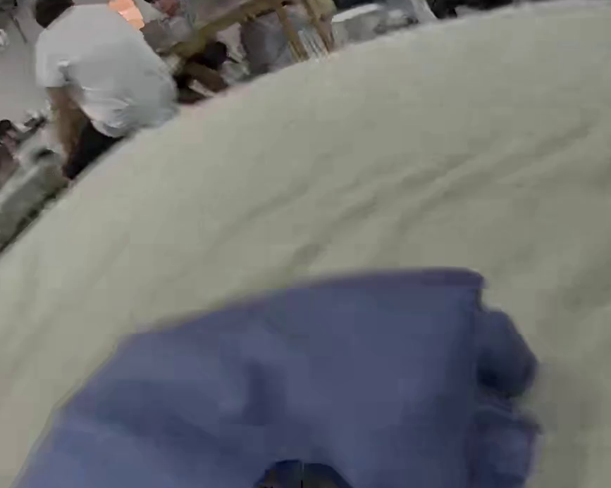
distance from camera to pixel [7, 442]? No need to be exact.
9 inches or so.
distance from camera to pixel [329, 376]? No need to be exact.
5 inches or so.
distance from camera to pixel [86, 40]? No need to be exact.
55 inches or so.
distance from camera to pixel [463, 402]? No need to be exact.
4 inches or so.
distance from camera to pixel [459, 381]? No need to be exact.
4 inches or so.
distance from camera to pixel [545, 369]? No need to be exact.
5 inches or so.
